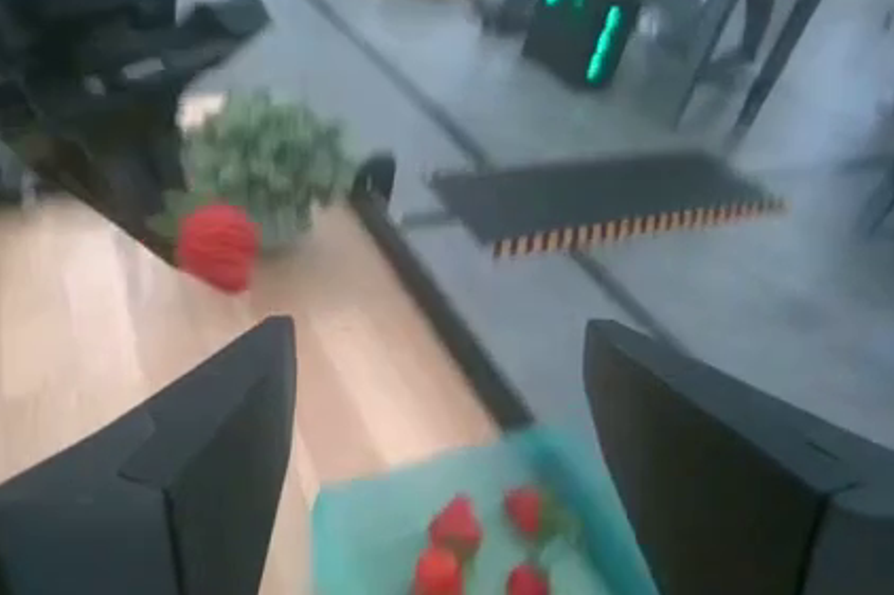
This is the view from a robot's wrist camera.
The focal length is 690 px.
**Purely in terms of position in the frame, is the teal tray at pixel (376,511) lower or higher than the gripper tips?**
lower

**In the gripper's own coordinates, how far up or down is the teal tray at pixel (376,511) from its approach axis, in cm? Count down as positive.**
23.7

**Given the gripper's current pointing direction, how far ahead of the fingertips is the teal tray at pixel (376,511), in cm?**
23.2

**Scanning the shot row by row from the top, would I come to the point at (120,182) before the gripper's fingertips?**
yes

